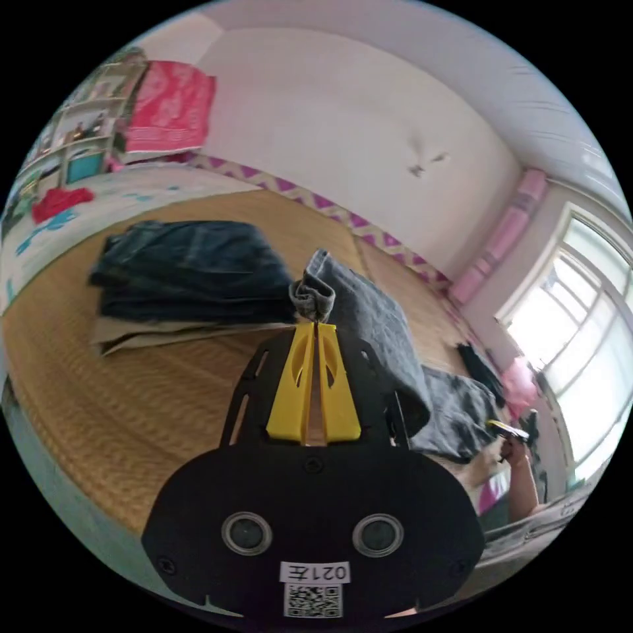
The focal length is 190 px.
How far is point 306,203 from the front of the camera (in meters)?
2.185

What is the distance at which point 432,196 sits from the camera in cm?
200.9

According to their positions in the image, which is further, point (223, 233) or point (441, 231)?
point (441, 231)

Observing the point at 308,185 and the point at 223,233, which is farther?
the point at 308,185

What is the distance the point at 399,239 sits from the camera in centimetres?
249.0

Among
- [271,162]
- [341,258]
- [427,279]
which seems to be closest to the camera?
[341,258]

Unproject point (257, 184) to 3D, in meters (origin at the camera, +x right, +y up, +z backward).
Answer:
(-0.790, 1.809, -1.967)

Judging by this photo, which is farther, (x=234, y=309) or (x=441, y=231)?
(x=441, y=231)

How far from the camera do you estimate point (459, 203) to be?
198.4 centimetres

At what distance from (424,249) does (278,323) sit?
9.768ft

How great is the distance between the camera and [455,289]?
2.641m

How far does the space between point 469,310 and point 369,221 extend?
219.7 cm

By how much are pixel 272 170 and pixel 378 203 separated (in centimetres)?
147.5

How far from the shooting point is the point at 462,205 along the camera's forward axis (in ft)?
6.524

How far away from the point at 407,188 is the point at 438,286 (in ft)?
5.857

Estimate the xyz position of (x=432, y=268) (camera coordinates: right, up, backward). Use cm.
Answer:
(195.4, 92.4, -273.4)

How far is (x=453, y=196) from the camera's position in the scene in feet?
6.349

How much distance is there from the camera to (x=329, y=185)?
203.9 centimetres

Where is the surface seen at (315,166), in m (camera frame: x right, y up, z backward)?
(-0.029, 1.972, -1.867)

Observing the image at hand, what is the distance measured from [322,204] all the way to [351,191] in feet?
1.402

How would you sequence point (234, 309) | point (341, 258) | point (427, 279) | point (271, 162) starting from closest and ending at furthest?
point (234, 309) → point (341, 258) → point (271, 162) → point (427, 279)

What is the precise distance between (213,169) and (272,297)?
2680 mm

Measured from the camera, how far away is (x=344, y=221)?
2351 mm
